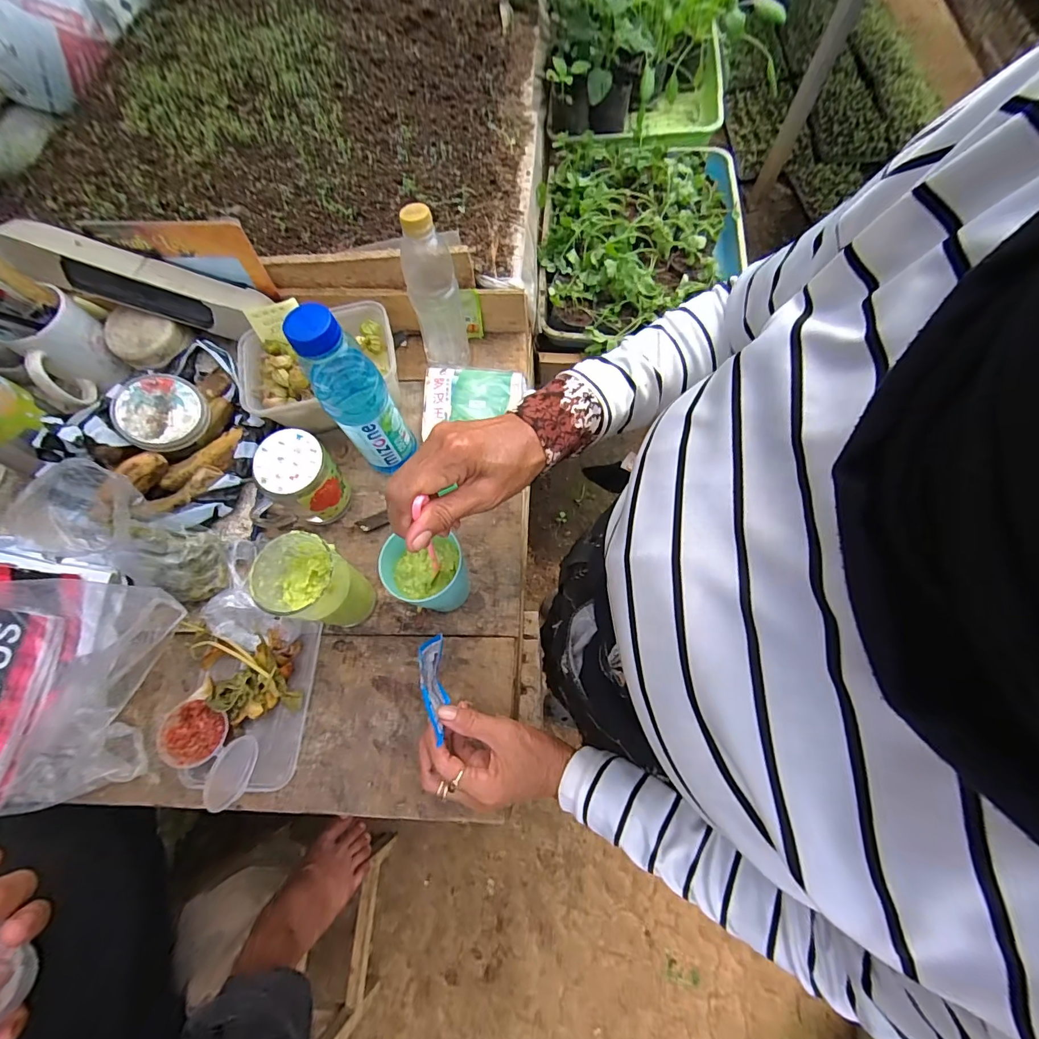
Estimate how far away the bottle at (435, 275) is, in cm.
49.0
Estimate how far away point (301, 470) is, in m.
0.434
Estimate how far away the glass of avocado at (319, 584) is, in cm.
42.0
